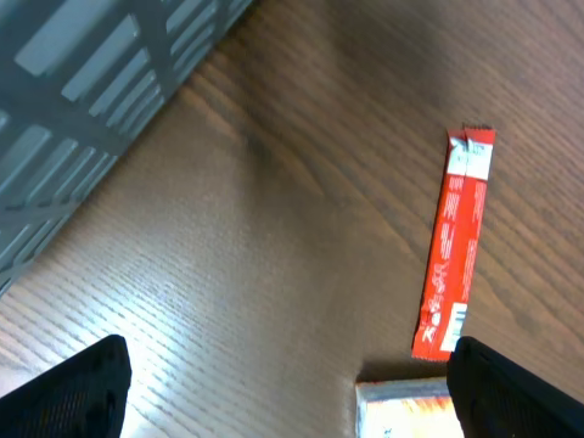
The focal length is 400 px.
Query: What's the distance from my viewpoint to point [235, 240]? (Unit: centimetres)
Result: 24.7 cm
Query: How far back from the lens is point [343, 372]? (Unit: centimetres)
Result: 25.8 cm
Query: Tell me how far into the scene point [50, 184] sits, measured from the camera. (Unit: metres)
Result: 0.148 m
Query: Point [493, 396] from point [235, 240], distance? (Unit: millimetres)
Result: 188 mm
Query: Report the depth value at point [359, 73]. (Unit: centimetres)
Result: 25.9 cm
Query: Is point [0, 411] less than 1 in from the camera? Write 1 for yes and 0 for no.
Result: 0
